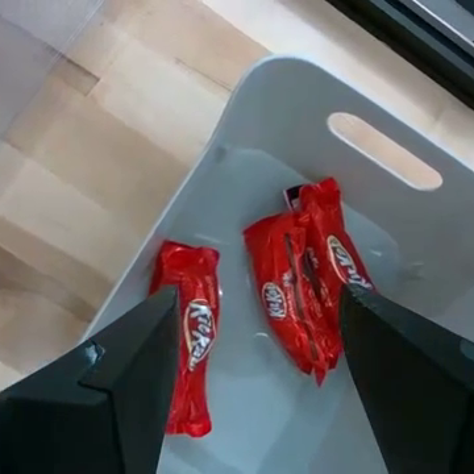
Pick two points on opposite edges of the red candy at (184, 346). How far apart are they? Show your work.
Actual span ≈ 8.4 cm
Opposite edges: (184, 245), (184, 432)
Apparent span = 432 - 245 = 187 px
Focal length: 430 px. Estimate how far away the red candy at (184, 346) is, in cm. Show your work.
Distance = focal length · actual span / apparent span = 430 · 8.4 / 187 = 19.3 cm
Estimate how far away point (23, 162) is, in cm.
21.8
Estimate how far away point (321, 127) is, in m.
0.192
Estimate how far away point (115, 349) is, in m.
0.071
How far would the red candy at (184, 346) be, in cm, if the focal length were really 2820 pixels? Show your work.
Distance = focal length · actual span / apparent span = 2820 · 8.4 / 187 = 126.7 cm
